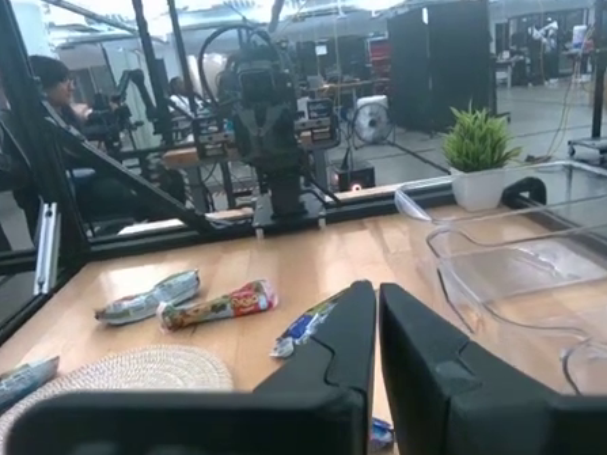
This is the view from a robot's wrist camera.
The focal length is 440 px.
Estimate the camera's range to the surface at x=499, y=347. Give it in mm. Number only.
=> 247
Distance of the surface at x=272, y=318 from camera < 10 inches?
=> no
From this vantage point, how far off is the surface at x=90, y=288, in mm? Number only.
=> 661
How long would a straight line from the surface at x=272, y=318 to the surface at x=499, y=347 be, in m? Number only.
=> 0.288
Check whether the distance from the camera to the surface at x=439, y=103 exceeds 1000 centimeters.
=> no
